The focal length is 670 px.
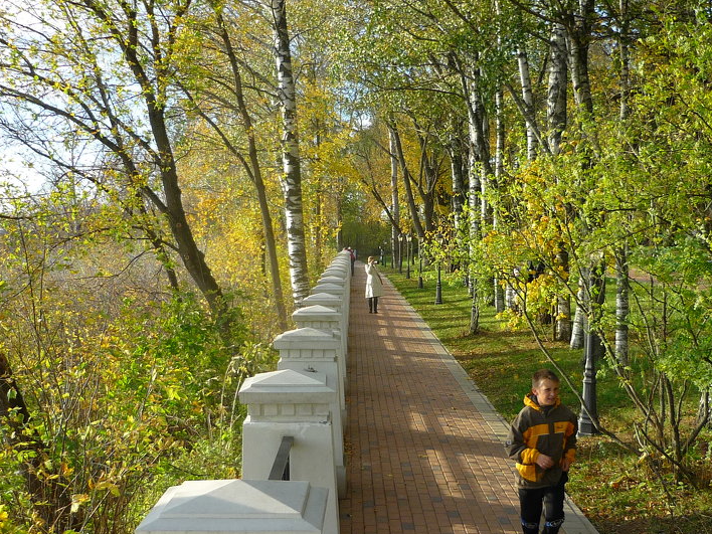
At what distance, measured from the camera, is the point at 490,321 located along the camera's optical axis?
61.1 feet

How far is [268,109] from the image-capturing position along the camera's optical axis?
823 inches

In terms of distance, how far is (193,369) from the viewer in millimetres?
8744

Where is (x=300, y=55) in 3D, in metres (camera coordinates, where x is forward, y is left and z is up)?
(24.56, 1.96, 7.46)

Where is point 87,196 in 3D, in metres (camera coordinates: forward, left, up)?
(8.40, 3.26, 0.84)

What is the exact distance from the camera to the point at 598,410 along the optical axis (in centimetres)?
918

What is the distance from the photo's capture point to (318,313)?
757cm

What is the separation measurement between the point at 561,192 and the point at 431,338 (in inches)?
419

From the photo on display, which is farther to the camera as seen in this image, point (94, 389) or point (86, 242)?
point (86, 242)

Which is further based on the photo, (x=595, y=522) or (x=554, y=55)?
(x=554, y=55)

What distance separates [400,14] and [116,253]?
8.29 metres

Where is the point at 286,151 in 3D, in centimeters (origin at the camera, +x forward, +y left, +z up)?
(1248, 126, 209)

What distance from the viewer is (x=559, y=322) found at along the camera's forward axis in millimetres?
13793

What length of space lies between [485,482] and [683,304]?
2.85 meters

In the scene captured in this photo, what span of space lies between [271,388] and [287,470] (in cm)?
53

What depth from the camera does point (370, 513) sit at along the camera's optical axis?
607 centimetres

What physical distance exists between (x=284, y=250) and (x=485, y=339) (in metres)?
14.3

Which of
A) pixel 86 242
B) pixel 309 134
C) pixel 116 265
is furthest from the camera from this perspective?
pixel 309 134

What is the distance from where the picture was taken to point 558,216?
6.58 meters

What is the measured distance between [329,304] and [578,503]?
4692mm

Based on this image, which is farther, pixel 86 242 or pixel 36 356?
pixel 86 242

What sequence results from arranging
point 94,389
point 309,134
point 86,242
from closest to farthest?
point 94,389
point 86,242
point 309,134

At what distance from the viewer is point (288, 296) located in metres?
21.0
